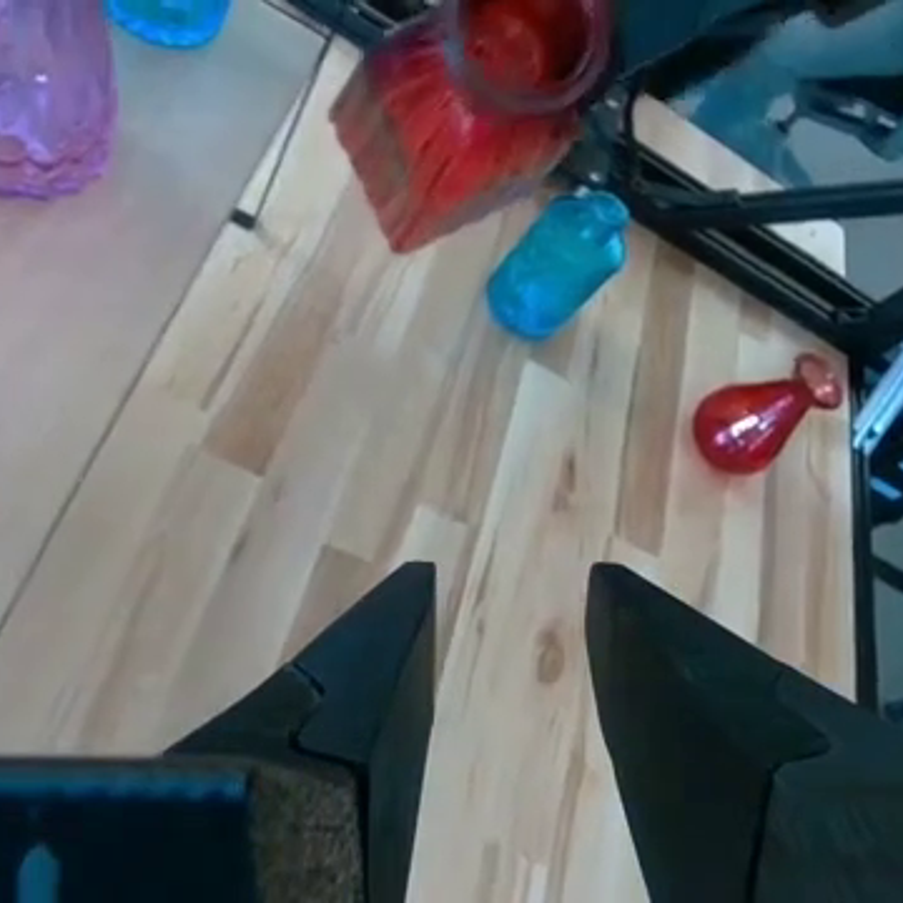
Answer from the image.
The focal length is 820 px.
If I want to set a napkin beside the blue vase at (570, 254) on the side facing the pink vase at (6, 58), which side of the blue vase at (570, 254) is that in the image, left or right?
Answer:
left
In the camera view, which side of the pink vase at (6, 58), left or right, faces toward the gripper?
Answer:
right
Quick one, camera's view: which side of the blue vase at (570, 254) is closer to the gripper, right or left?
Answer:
left
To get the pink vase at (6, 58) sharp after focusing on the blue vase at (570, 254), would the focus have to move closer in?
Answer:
yes
